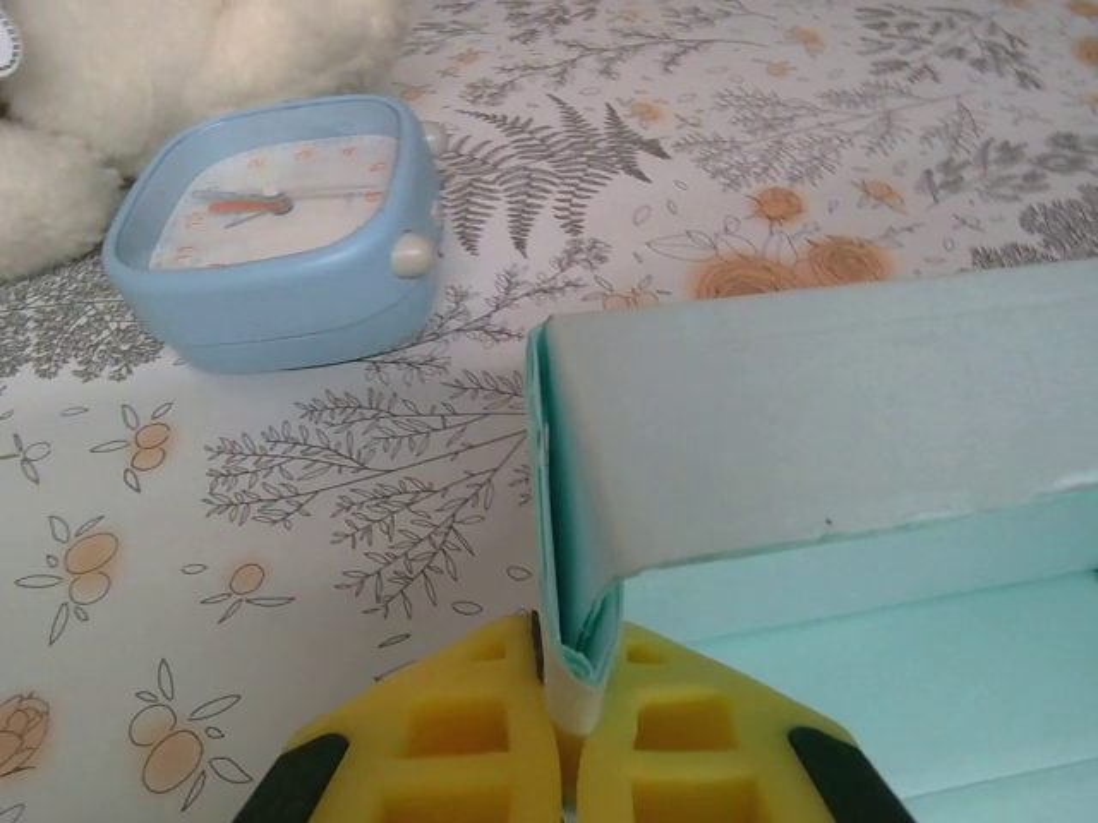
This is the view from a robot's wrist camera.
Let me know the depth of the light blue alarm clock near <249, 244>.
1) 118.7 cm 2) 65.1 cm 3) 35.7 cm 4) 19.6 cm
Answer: 4
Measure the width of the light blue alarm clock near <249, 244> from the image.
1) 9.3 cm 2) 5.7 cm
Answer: 1
